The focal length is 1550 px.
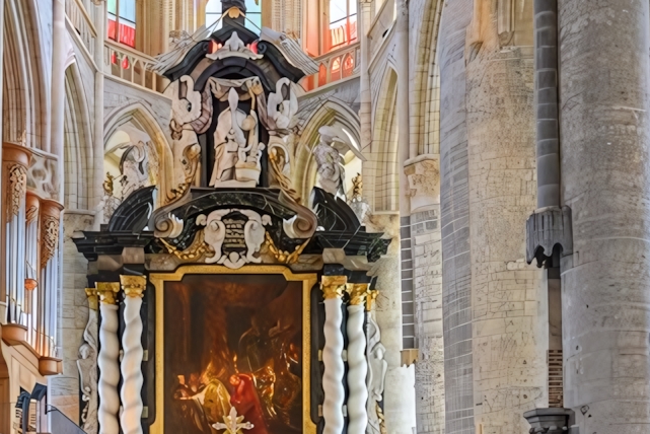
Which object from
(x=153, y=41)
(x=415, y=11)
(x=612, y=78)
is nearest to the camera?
(x=612, y=78)

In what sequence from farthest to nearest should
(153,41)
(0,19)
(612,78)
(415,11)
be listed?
(153,41)
(415,11)
(0,19)
(612,78)

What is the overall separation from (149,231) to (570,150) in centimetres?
1697

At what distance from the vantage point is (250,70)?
1352 inches

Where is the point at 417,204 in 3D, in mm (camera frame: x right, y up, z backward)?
(2028, 278, -34390)

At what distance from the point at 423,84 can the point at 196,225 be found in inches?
228

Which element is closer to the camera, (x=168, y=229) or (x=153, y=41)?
(x=168, y=229)

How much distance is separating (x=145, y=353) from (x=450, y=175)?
8.96 meters

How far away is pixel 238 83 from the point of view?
112ft

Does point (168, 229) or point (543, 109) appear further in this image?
point (168, 229)

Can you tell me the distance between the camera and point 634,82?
18.0 m

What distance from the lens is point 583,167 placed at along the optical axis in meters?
18.0

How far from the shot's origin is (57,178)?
114ft

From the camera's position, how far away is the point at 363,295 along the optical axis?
33.9 meters

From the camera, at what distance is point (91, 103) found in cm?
4131

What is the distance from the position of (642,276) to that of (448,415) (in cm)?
1076

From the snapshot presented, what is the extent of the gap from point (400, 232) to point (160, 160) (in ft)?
37.2

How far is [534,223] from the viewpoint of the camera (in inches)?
725

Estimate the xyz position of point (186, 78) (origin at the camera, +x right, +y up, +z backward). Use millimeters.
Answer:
(-3094, 3083, -34427)

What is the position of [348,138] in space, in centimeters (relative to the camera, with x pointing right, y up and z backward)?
(68, 230, -4555)

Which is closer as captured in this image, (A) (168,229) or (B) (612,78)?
(B) (612,78)

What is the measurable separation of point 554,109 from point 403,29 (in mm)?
16130

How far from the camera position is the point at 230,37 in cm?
3466
